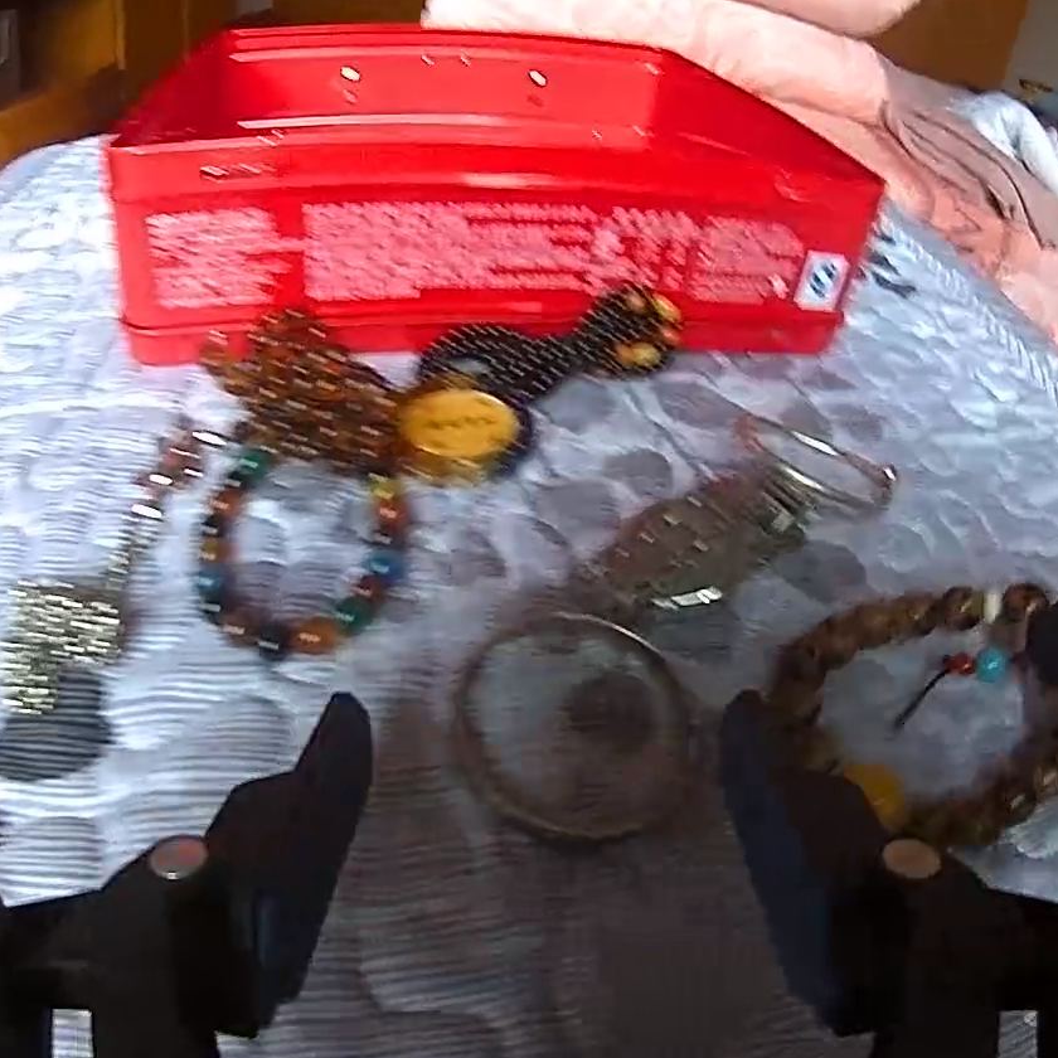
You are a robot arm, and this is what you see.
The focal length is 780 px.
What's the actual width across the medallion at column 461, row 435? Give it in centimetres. About 3.0 centimetres across.
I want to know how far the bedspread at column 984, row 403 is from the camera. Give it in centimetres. Looks like 26.2 centimetres.
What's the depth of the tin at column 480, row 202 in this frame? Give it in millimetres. Somewhere near 199 millimetres.
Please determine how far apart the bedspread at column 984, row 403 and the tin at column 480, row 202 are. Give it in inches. 7.9 inches
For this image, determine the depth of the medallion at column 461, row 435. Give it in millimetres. I'd say 190 millimetres.
